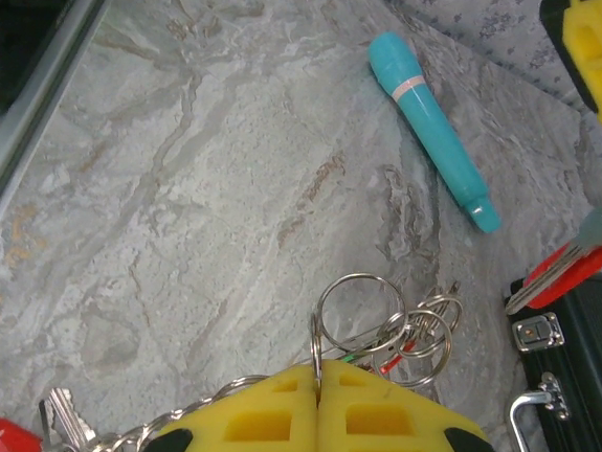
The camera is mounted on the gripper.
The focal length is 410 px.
Pixel (456, 44) is how far from the camera? Answer in a sentence. Answer: The picture puts pixel (456, 44) at a depth of 59.7 cm.
I'd like the distance from the camera to the desk seen at (186, 187). Answer in a sentence. Answer: The z-distance from the camera to the desk seen at (186, 187) is 28.9 cm.
How far back from the lens is the keys seen at (60, 417)? Answer in a sentence. Answer: Seen from the camera, the keys seen at (60, 417) lie at a depth of 19.9 cm.
Could you tell me how far apart the desk seen at (186, 187) and the keys seen at (60, 417) really are? Answer in a sentence. Answer: From the desk seen at (186, 187) to the keys seen at (60, 417) it is 15.4 cm.
Work out how far pixel (3, 241) is from the camera's viewpoint. Answer in a sentence. Answer: Pixel (3, 241) lies at roughly 22.4 cm from the camera.
distance camera pixel (133, 174)
Answer in a sentence. Answer: In camera coordinates, pixel (133, 174) has a depth of 27.6 cm.
